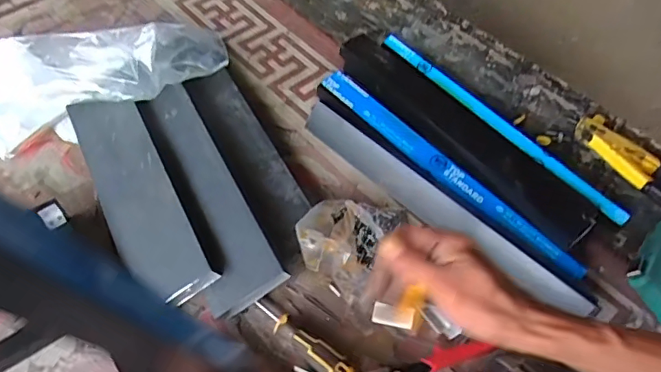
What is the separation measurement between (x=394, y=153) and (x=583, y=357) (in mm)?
413

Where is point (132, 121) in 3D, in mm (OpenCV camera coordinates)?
(-284, -93, 724)

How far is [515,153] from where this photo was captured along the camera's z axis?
72.4 cm

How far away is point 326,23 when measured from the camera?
0.947 metres

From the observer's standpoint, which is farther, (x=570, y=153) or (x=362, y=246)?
(x=570, y=153)

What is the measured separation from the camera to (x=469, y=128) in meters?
0.751

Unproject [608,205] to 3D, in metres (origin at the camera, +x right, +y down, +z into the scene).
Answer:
(0.371, 0.026, 0.673)

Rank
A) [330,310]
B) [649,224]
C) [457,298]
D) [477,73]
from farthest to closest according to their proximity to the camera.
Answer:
[477,73] > [649,224] > [330,310] > [457,298]

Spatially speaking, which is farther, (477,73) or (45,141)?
(477,73)

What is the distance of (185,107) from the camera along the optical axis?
28.90 inches

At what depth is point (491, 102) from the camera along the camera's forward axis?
0.840 metres

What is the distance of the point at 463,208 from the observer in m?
0.647

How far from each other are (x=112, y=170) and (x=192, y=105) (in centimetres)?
14.5

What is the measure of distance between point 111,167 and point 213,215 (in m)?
0.165

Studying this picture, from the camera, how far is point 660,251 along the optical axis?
24.13 inches

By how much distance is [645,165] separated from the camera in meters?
0.750

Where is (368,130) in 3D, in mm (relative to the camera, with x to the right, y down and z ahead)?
(56, -81, 735)

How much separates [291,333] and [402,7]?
669mm

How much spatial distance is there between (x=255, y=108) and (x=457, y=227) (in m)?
0.363

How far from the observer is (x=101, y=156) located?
70.5cm

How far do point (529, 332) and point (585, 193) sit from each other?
41.8 cm

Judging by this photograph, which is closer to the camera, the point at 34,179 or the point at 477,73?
the point at 34,179

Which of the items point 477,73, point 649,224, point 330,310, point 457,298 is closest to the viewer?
point 457,298
